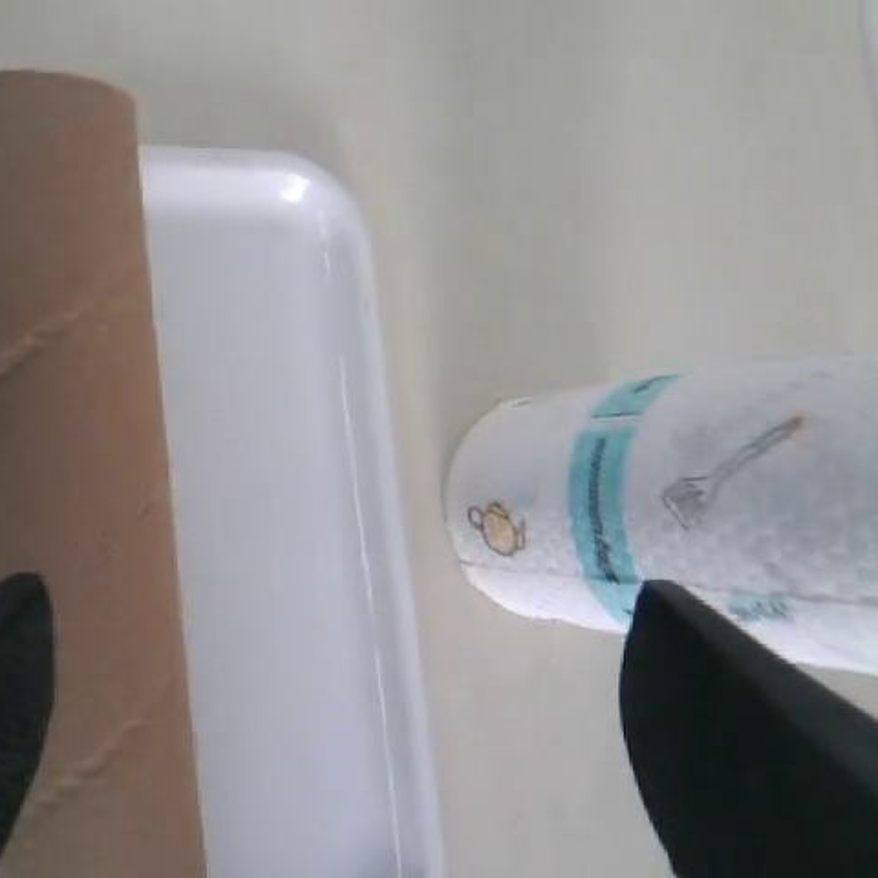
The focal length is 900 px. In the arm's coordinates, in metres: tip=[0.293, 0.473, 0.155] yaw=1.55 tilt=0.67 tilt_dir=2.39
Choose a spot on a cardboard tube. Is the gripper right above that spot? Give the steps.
Cardboard tube: at (33, 174)
Spot straight below the gripper: (137, 583)
Gap right in the image ≈ -0.030 m
Gap up in the image ≈ 0.088 m
Image right, in the arm's axes = (cos(yaw), sin(yaw)) = (cos(1.55), sin(1.55)) = (0.021, 1.000)
Image up, in the arm's axes = (-sin(yaw), cos(yaw)) = (-1.000, 0.021)
Move = gap right · image right + gap up · image up = -0.030 · (0.021, 1.000) + 0.088 · (-1.000, 0.021) = (-0.089, -0.028) m
Goal = tip + move = (0.293, 0.473) + (-0.089, -0.028) = (0.204, 0.445) m
Distance to move = √((-0.089)² + (-0.028)²) = 0.093 m
Lined up (within 0.02 m)? 0.093 ≥ 0.02, so no
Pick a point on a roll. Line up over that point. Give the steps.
Roll: at (769, 485)
Spot straight below the gripper: (137, 583)
Gap right in the image ≈ 0.123 m
Gap up in the image ≈ 0.026 m
Image right, in the arm's axes = (cos(yaw), sin(yaw)) = (cos(1.55), sin(1.55)) = (0.021, 1.000)
Image up, in the arm's axes = (-sin(yaw), cos(yaw)) = (-1.000, 0.021)
Move = gap right · image right + gap up · image up = 0.123 · (0.021, 1.000) + 0.026 · (-1.000, 0.021) = (-0.023, 0.124) m
Goal = tip + move = (0.293, 0.473) + (-0.023, 0.124) = (0.270, 0.597) m
Distance to move = √((-0.023)² + 0.124²) = 0.126 m
Already lined up (within 0.02 m)? 0.126 ≥ 0.02, so no
